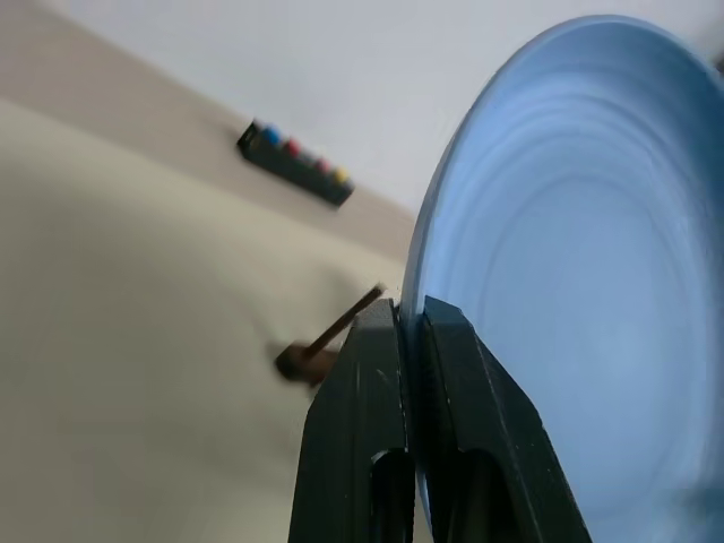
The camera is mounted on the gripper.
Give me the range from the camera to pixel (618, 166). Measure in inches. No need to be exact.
6
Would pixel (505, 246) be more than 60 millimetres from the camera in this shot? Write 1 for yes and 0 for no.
1
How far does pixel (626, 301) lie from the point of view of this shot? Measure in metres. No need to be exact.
0.16
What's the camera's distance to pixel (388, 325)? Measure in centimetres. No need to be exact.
8
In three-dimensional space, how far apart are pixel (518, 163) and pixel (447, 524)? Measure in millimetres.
104
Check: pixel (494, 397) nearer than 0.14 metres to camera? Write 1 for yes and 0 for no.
1
